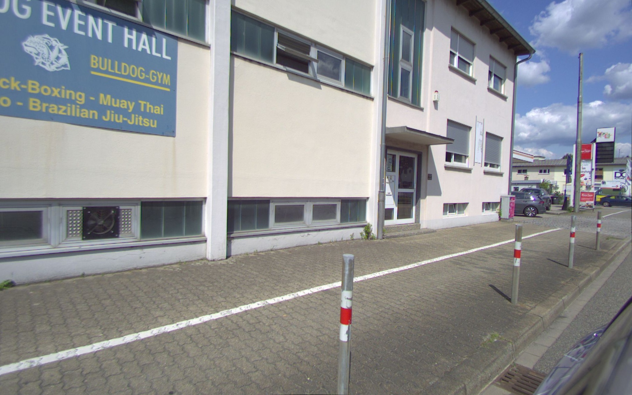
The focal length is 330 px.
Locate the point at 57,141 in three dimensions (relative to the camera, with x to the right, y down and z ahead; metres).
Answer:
(-3.24, -0.65, 4.16)

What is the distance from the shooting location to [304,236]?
6.91 meters

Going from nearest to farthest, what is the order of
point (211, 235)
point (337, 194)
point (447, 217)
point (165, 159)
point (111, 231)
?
point (111, 231) < point (165, 159) < point (211, 235) < point (337, 194) < point (447, 217)

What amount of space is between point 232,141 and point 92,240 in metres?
2.55

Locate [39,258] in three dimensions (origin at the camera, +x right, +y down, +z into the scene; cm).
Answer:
(-339, 77, 406)

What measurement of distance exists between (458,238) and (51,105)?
29.5 feet

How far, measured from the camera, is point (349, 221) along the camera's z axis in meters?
7.90

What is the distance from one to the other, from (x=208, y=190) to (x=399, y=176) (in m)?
5.75

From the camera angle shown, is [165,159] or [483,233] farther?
[483,233]

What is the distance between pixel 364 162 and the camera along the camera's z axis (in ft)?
26.7

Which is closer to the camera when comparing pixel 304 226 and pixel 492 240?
pixel 304 226

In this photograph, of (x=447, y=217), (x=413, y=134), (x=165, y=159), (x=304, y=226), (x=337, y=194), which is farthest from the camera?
(x=447, y=217)

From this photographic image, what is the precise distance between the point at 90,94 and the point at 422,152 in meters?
8.42

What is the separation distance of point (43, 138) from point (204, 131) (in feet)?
6.89

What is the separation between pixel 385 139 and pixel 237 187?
15.0 ft

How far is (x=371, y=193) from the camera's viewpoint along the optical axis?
27.2ft

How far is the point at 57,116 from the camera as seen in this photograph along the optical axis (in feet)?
13.5

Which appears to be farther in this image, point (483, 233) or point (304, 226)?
point (483, 233)

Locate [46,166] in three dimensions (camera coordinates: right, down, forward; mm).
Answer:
(-3321, -331, 4095)

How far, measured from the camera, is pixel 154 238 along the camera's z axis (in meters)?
5.00

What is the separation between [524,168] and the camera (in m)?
75.2

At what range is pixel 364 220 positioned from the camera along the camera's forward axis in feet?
27.3

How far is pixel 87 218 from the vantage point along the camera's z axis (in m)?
4.43
